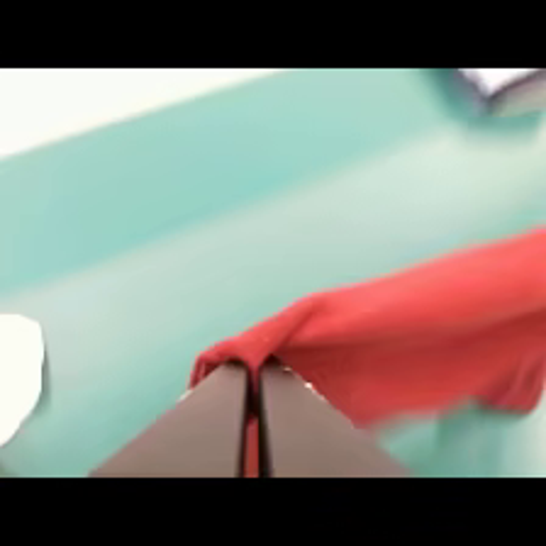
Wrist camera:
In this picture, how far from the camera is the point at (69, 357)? It's about 728 mm away.
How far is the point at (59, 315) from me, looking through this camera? Approximately 764 mm.
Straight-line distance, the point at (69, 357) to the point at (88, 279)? Somewhere around 119 mm.
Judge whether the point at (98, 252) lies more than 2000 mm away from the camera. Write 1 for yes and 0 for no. 0
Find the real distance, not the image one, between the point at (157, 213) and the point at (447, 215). It comes to 416 mm.
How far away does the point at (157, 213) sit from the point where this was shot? The camera is 856 mm from the point at (157, 213).
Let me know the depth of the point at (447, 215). The camera is 828 mm from the point at (447, 215).
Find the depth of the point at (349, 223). That's 828 mm.
